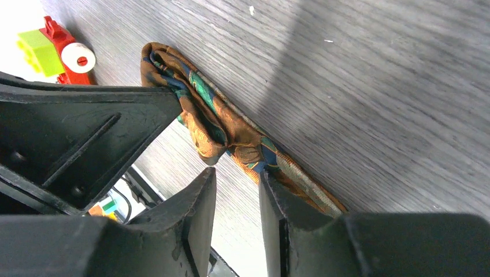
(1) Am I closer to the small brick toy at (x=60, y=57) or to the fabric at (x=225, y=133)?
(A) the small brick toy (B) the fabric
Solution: B
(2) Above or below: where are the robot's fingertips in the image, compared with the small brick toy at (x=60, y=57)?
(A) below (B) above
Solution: A
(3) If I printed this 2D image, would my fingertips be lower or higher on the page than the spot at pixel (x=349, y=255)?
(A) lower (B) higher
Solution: B
